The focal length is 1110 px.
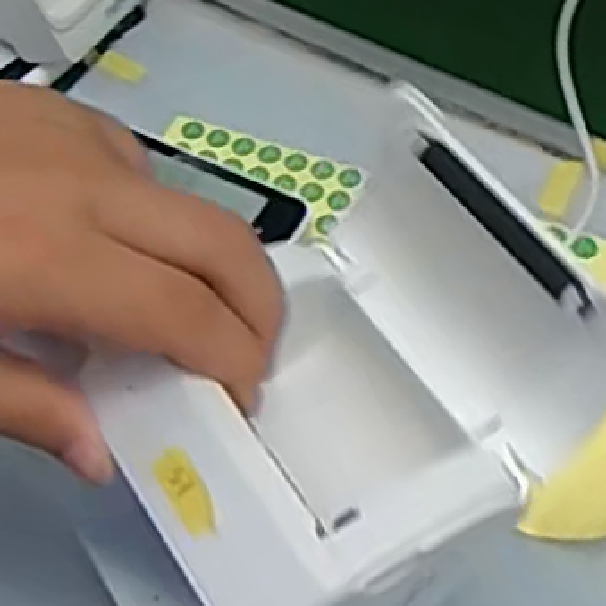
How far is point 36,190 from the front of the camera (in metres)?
0.240

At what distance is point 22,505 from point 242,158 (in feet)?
0.543

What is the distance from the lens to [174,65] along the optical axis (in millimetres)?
494

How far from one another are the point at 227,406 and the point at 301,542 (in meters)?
0.035

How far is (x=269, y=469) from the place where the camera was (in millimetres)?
255

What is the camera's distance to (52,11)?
46.5cm

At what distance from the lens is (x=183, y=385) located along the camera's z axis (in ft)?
0.861

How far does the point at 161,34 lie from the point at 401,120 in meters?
0.123

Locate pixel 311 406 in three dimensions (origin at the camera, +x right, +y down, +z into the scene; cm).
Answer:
(0.2, 2.9, 31.9)

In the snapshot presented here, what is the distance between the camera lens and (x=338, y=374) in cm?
31.1

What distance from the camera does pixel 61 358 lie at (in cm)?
28.0

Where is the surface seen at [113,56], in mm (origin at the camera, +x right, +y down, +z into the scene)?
(-85, -111, 489)

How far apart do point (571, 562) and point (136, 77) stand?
0.890ft

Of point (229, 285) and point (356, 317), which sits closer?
point (229, 285)

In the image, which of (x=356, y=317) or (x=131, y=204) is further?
(x=356, y=317)

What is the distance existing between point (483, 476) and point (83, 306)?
0.320 ft

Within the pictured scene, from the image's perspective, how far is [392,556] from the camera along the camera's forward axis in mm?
244

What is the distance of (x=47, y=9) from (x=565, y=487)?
28.3 cm

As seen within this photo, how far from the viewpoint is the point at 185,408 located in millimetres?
262

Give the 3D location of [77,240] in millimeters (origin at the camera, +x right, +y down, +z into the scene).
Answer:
(-49, -14, 241)
